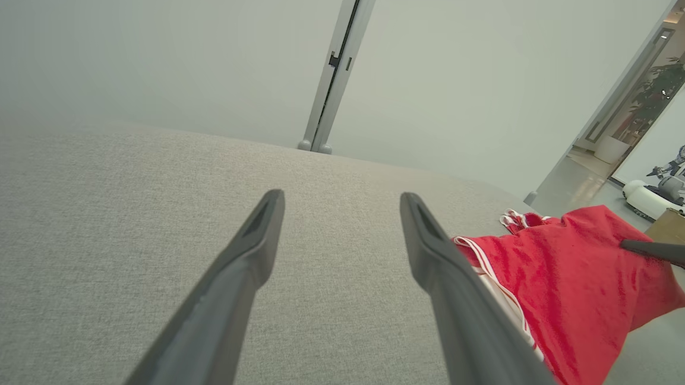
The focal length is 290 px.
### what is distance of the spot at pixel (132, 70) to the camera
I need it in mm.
638mm

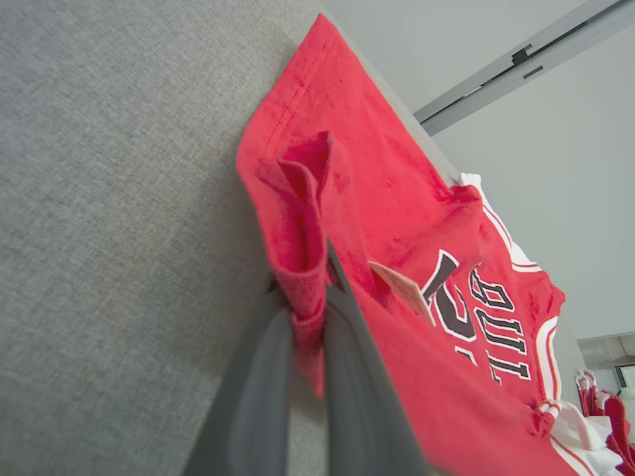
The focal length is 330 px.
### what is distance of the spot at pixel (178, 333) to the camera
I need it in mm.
109mm

